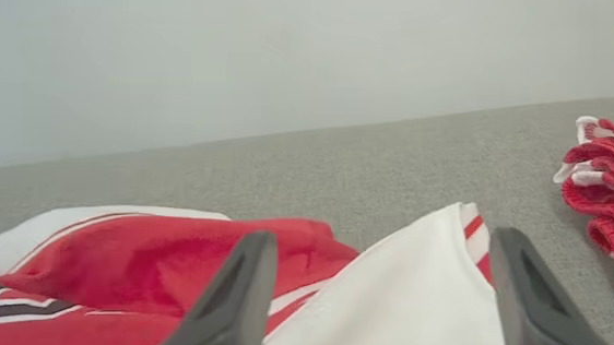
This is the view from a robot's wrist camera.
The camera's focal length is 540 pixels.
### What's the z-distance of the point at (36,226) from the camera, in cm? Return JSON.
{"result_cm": 25}

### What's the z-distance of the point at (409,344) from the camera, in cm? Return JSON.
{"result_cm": 16}

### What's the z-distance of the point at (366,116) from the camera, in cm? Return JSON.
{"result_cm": 60}

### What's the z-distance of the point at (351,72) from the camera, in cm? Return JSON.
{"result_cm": 58}

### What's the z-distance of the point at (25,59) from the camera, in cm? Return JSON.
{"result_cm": 59}

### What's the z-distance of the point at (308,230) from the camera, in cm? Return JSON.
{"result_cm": 24}

